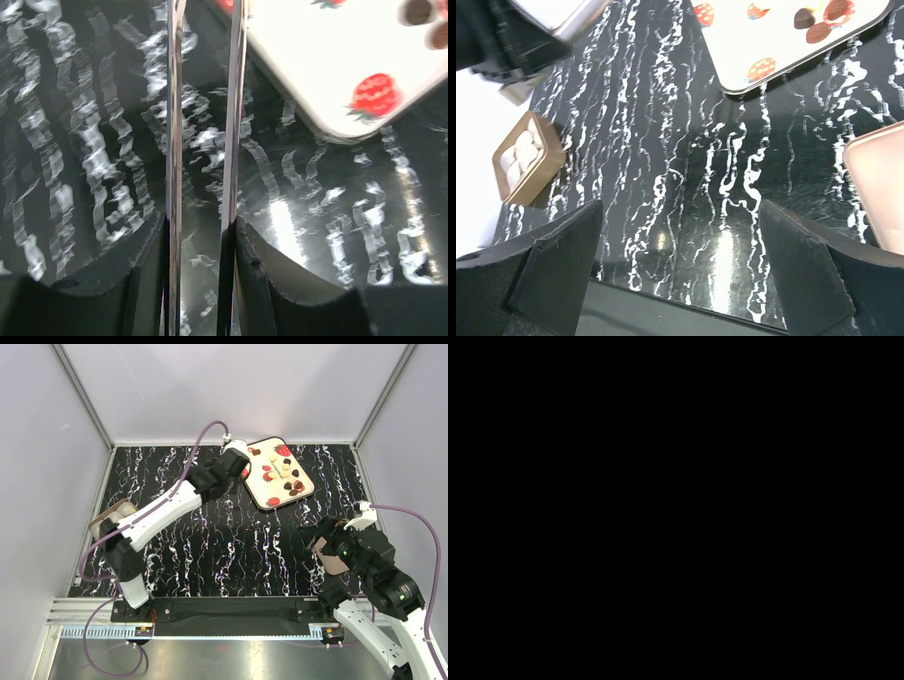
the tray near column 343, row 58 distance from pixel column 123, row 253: 14 inches
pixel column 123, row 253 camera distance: 4 inches
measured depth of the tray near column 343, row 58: 15 inches
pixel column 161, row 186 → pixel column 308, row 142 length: 7 inches
